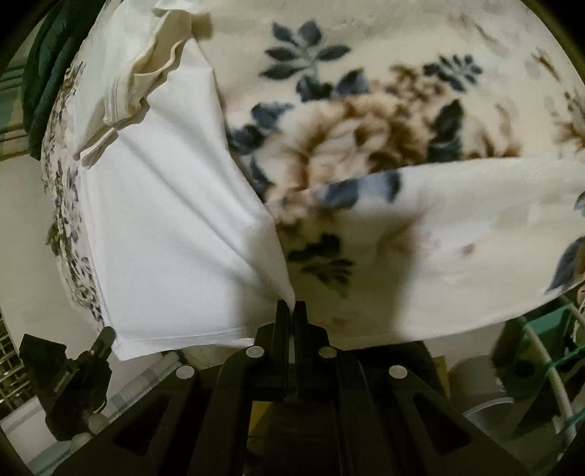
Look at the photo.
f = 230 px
The surface at (235, 160) has a depth from the camera of 0.152m.
The surface at (359, 204) is at a depth of 0.121m.
Measured in 3D, the distance from the surface at (334, 145) to the surface at (359, 204) is 0.040m.
In camera coordinates, the surface at (334, 145) has a depth of 0.126m.
The distance separating the surface at (333, 274) and the surface at (442, 229) is roughly 0.077m.
Seen from the camera, the surface at (321, 286) lies at a depth of 0.157m.
The surface at (333, 274) lies at roughly 0.149m from the camera.
Depth comparison of the surface at (442, 229) and the surface at (265, 348): the farther is the surface at (442, 229).
